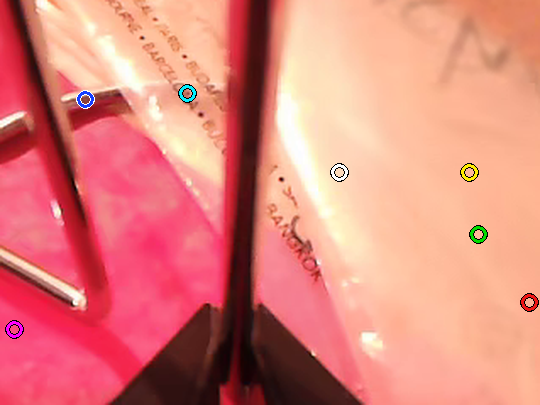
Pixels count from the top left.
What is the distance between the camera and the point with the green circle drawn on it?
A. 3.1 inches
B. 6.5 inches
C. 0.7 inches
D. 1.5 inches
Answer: B. 6.5 inches
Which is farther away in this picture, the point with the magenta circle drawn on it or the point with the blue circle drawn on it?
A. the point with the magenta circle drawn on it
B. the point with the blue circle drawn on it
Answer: B. the point with the blue circle drawn on it
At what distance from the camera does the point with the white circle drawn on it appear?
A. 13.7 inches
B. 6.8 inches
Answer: B. 6.8 inches
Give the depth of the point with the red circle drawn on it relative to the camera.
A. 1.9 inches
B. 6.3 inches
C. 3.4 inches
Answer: B. 6.3 inches
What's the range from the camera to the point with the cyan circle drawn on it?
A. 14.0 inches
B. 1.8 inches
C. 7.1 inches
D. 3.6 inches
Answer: C. 7.1 inches
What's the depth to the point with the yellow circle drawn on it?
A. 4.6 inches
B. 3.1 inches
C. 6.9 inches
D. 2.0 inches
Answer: C. 6.9 inches
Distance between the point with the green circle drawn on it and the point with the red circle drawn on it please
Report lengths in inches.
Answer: 0.7 inches.
